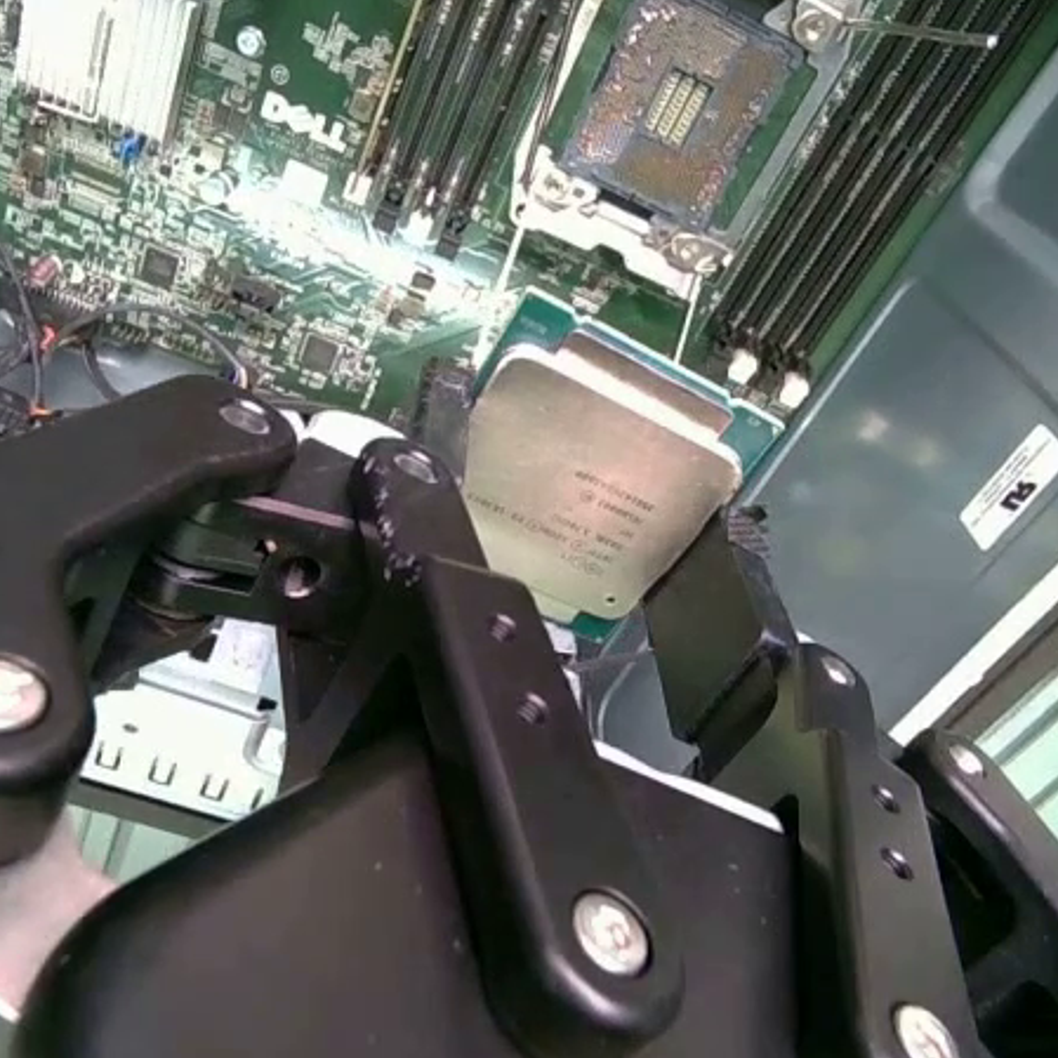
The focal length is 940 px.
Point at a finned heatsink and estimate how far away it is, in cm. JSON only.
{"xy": [104, 38], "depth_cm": 26.0}
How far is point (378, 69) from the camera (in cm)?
27.1
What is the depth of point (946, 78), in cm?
27.0
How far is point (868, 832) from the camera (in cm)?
8.8
